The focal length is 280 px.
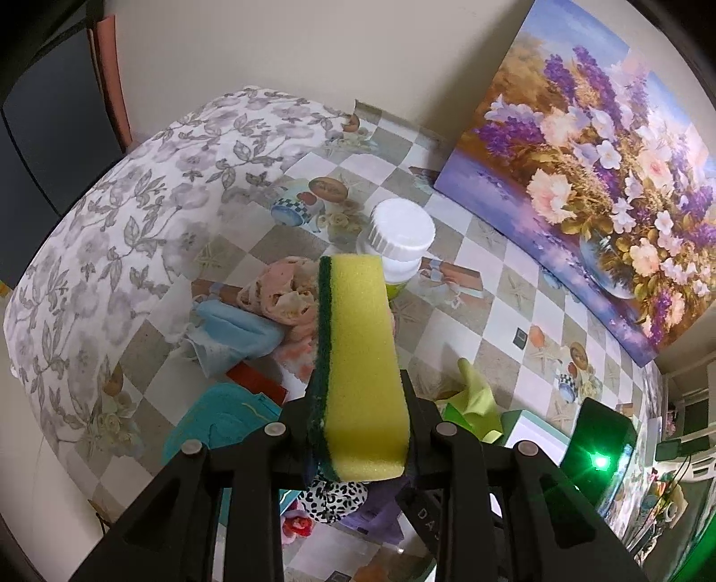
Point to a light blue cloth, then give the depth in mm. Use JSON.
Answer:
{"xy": [233, 331], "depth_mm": 190}

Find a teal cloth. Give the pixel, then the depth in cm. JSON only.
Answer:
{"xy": [215, 425], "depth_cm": 13.0}

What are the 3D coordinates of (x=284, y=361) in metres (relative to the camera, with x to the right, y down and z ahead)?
(-0.054, 0.041, 0.198)

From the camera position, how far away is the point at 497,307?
1.007 ft

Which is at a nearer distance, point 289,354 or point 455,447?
point 455,447

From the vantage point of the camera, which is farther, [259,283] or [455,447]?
[259,283]

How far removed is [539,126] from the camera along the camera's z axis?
0.769 feet

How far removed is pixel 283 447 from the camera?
2.86 inches

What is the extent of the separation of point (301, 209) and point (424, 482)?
0.306 metres

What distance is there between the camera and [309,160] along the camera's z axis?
0.346 meters

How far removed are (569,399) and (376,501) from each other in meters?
0.296

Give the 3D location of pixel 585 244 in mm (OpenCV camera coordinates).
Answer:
(342, -94, 296)

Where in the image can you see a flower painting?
(582,179)

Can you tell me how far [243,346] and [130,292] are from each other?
0.185 m

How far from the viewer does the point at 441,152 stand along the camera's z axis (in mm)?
364

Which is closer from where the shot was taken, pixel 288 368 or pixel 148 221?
pixel 288 368

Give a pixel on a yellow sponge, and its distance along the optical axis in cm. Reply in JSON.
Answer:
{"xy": [358, 340], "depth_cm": 9.6}

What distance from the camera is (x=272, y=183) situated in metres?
0.317

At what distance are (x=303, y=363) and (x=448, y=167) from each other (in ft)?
1.060

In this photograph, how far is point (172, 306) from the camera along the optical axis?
0.234 metres

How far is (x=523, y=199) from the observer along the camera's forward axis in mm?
312
